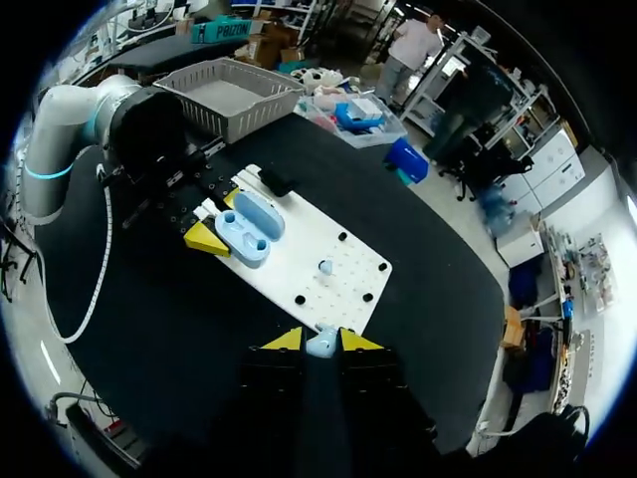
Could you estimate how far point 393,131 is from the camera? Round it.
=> 73 centimetres
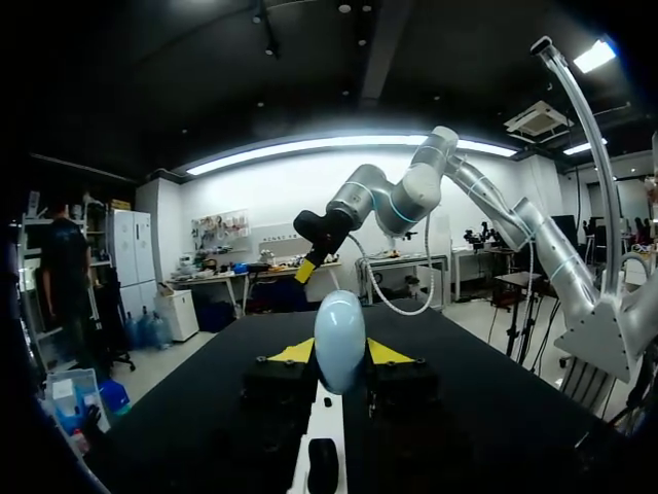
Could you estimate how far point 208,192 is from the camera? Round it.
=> 315 centimetres
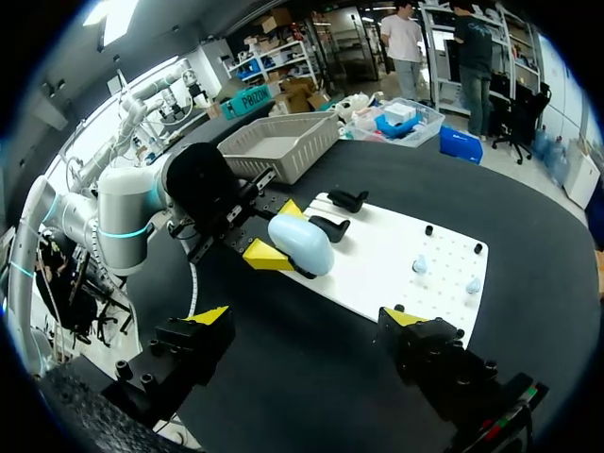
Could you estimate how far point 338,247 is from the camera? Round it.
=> 28 centimetres
